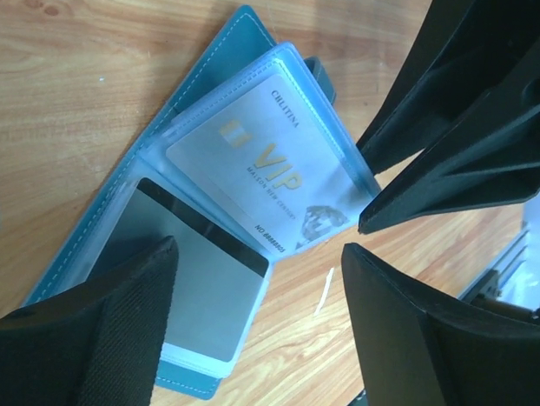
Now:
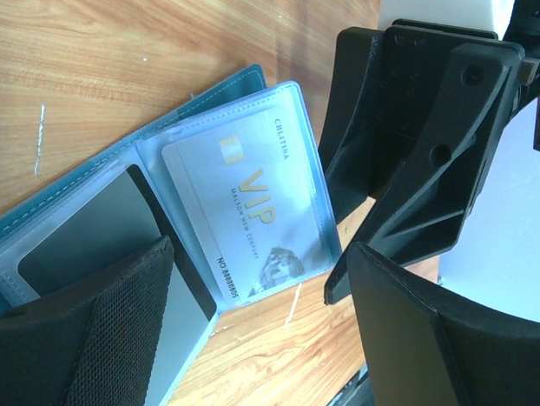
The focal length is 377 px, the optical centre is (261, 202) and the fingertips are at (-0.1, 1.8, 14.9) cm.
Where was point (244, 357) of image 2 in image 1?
[268, 351]
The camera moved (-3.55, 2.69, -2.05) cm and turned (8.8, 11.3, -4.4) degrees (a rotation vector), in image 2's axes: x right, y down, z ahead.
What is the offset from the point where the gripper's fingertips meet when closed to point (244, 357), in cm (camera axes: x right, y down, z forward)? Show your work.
Match in image 1: (268, 351)
Lens distortion: small
With the camera's turn undone = (268, 351) rotated by (-8.8, -11.3, 4.4) degrees = (175, 424)
Disparity in x = 175 - 244 = -69 px
Pixels from centre = 175 - 261 = -86 px
Depth = (focal length * move right - pixels from centre * move ahead) / disparity = (377 * (-3.55) - (-86) * (-2.05)) / (-69) = (-1338.35 - 176.3) / (-69) = -1514.65 / (-69) = 22.0 cm
Right of the camera = (x - centre x) * depth / focal length = (244 - 261) * 22.0 / 377 = -1.0 cm
Down from the camera = (y - centre y) * depth / focal length = (357 - 202) * 22.0 / 377 = 9.0 cm
From the fingertips = (right, down, depth) - fingertips = (-1.0, 9.0, 22.0) - (-0.1, 1.8, 14.9) = (-0.9, 7.2, 7.1) cm
Would closing now pinch that exact spot? no
